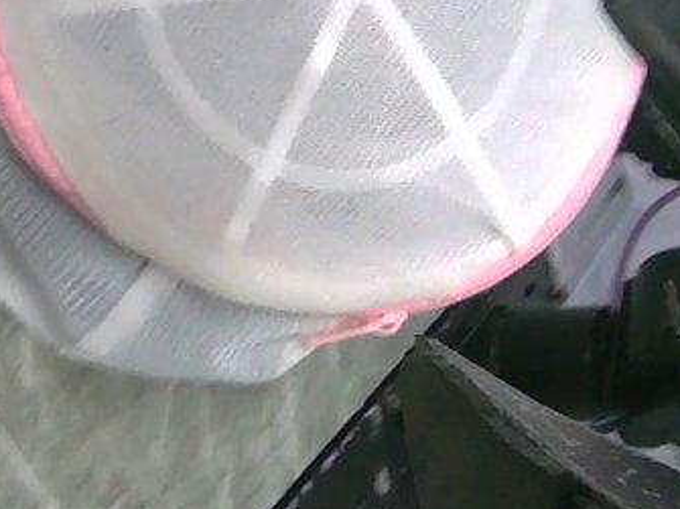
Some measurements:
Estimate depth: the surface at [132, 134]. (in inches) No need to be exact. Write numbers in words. seven inches
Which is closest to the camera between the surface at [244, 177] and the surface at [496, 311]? the surface at [244, 177]
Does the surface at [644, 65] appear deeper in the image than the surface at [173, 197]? yes
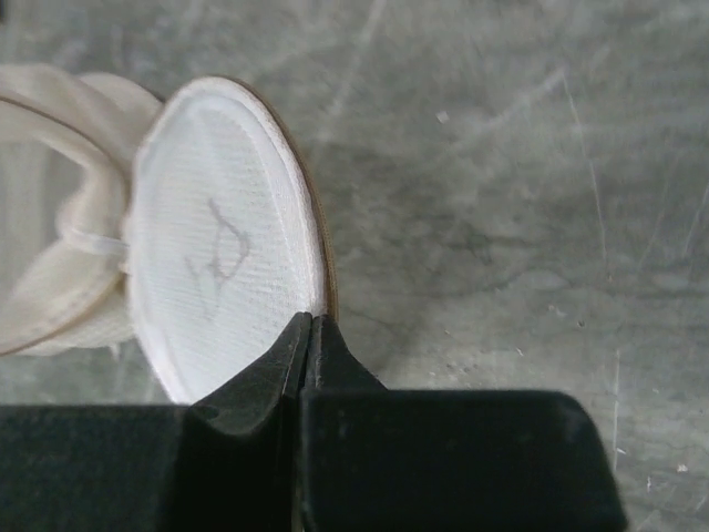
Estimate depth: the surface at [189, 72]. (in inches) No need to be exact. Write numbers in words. ten inches
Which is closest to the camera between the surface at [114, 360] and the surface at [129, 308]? the surface at [129, 308]
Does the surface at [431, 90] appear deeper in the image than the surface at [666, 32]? yes
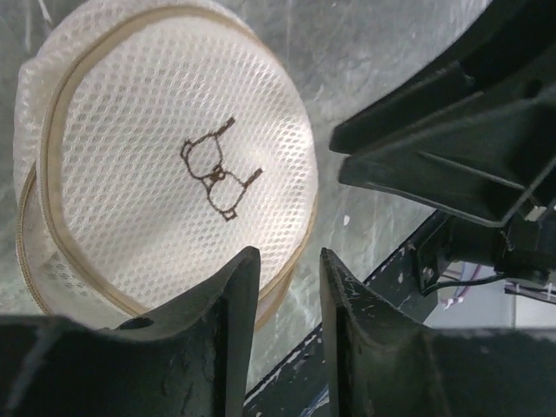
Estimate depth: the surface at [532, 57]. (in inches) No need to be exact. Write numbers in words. six inches
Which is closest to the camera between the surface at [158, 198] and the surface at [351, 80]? the surface at [158, 198]
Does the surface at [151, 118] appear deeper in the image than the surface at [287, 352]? no
